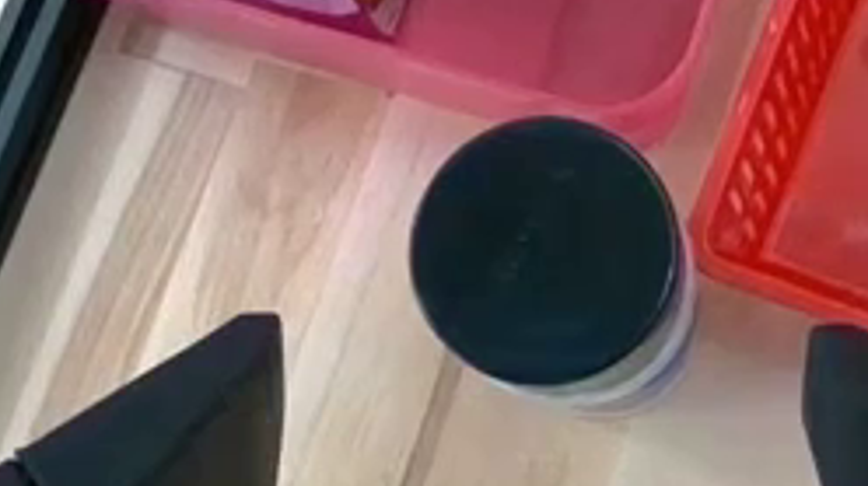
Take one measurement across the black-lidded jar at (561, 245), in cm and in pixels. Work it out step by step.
Real span ≈ 4.5 cm
Opposite edges: (522, 390), (594, 123)
Span in the image = sqrt((594 - 522)^2 + (390 - 123)^2) = 277 px
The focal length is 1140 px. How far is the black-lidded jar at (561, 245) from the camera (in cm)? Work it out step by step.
Distance from the camera = focal length * real span / span in the image = 1140 * 4.5 / 277 = 18.5 cm
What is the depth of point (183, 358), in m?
0.096
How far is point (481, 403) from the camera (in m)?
0.289
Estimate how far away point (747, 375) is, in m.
0.276
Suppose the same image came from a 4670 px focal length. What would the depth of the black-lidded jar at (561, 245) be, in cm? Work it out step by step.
Distance from the camera = focal length * real span / span in the image = 4670 * 4.5 / 277 = 75.9 cm
